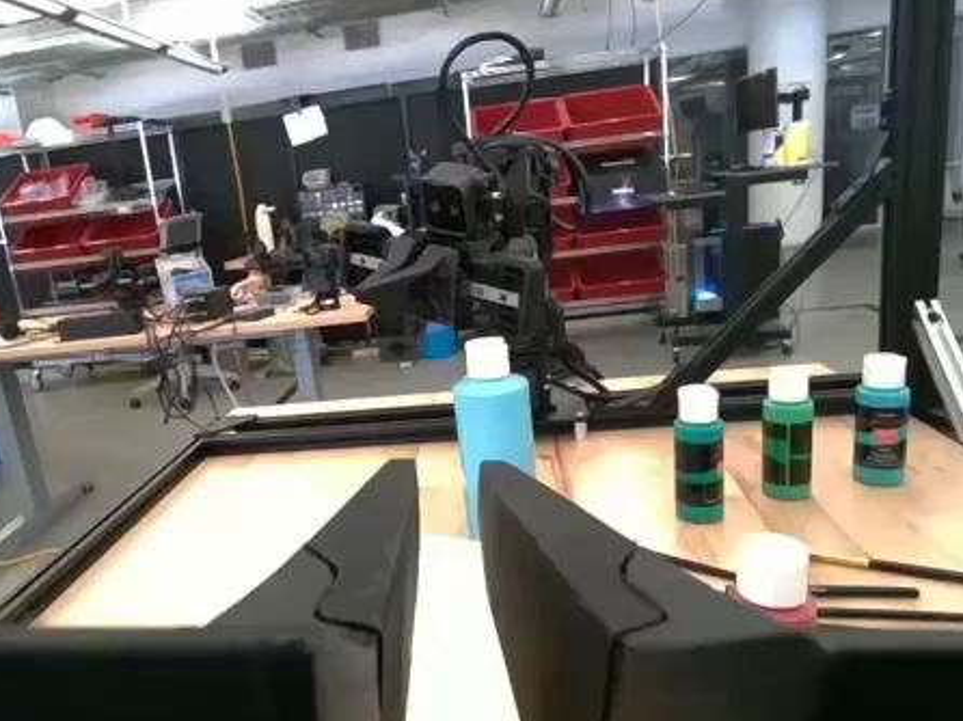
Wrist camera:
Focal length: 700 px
Straight-line range from the fingertips to the white cap @ (771,573): 256 millimetres.
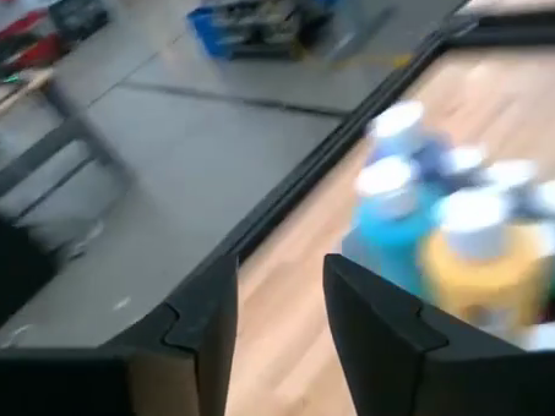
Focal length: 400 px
Straight-line range from the fingertips to the small blue bottle @ (395,215): 128 millimetres.
